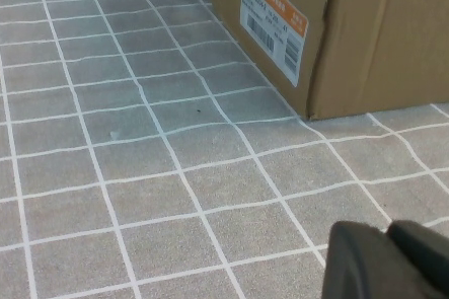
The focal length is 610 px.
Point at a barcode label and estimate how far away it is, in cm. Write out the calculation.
Position in the image: (292, 53)
Endpoints: (290, 70), (293, 39)
Size in the image = √((293 - 290)² + (70 - 39)²) = 31 px
Actual size ≈ 2.1 cm
Distance = focal length × actual size / size in the image = 610 × 2.1 / 31 = 41.3 cm
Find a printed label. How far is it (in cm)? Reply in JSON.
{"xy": [272, 20], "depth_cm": 44.4}
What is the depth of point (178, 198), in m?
0.354
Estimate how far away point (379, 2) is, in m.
0.368
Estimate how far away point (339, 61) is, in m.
0.388
